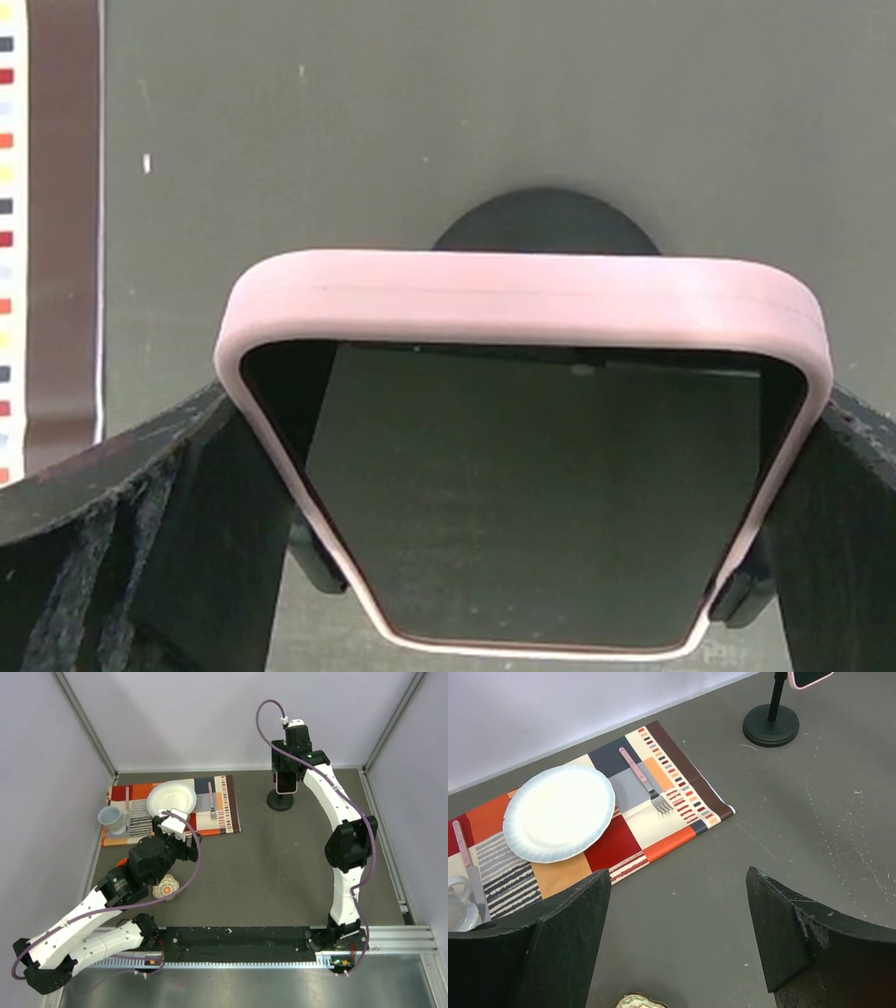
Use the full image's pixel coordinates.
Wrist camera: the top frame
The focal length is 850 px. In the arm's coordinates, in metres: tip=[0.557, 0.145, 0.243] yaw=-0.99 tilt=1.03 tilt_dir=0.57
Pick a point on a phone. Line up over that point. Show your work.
Phone: pixel (525, 447)
Where the gripper would land: (535, 361)
Error right in the picture ~ -0.002 m
Error up in the picture ~ -0.012 m
Picture right, in the arm's axes = (cos(yaw), sin(yaw)) = (cos(-0.99), sin(-0.99)) = (0.549, -0.836)
Picture up, in the arm's axes = (-sin(yaw), cos(yaw)) = (0.836, 0.549)
Move = error right * picture right + error up * picture up = -0.002 * (0.549, -0.836) + (-0.012) * (0.836, 0.549) = (-0.011, -0.005) m
Target = tip + move = (0.557, 0.145) + (-0.011, -0.005) = (0.546, 0.140) m
Distance to move = sqrt((-0.011)**2 + (-0.005)**2) = 0.012 m
Lined up to begin with (within 0.02 m)? 0.012 < 0.02, so yes
